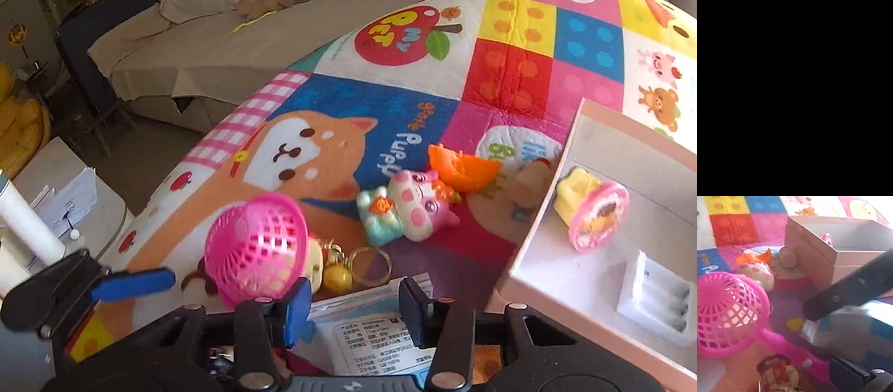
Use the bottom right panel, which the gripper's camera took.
| larger camera distance the surface at <772, 256> or the surface at <705, 384> | the surface at <772, 256> |
| depth at the surface at <702, 302> | 16.8cm |
| distant one of the surface at <697, 355>, the surface at <728, 225> | the surface at <728, 225> |
| the surface at <851, 235> range from camera | 47.1cm |
| straight-line distance the surface at <702, 302> to the surface at <851, 235> | 38.2cm |
| the surface at <716, 314> observed depth | 16.7cm |
| Euclidean distance the surface at <728, 225> to the surface at <697, 355> | 34.6cm |
